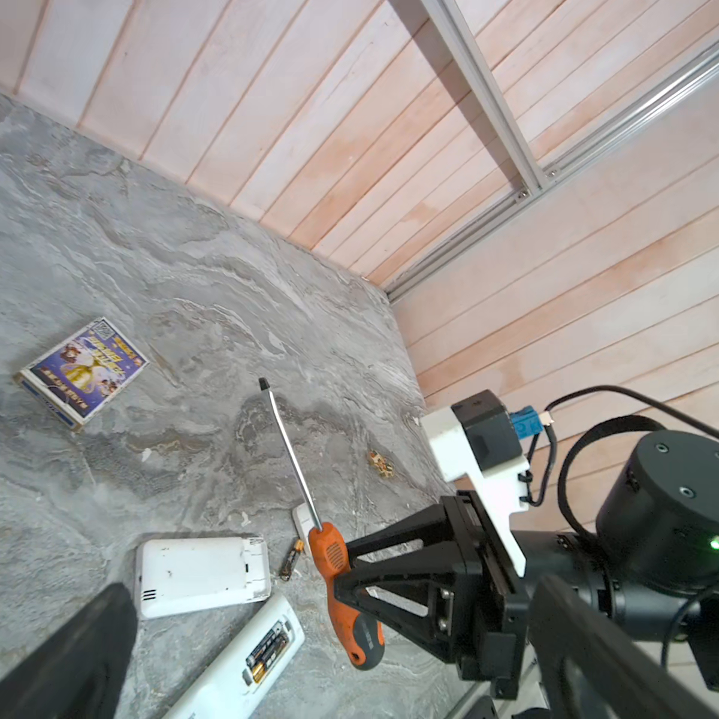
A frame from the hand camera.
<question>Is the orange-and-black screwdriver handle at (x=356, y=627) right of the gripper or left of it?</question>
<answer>I'm going with right.</answer>
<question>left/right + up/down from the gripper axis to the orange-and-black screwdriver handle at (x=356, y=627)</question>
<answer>Shift 0.019 metres right and 0.169 metres down.</answer>
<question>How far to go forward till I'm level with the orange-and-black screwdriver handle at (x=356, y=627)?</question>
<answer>Roughly 0.103 metres.</answer>
